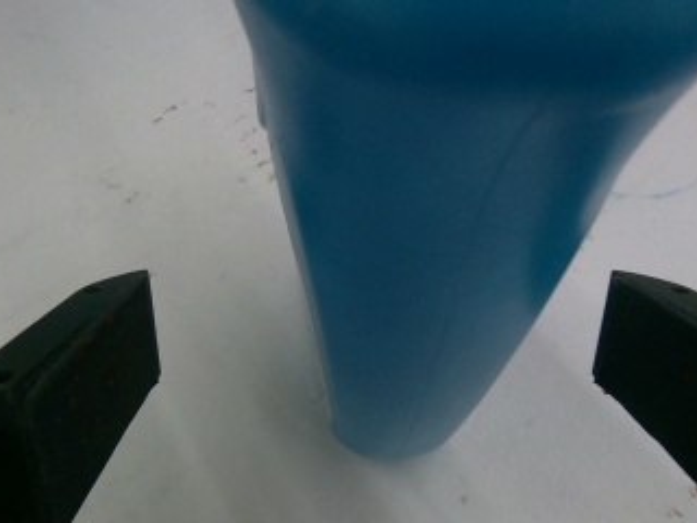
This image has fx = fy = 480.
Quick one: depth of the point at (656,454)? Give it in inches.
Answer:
6 inches.
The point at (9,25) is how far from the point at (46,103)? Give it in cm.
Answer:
9 centimeters.
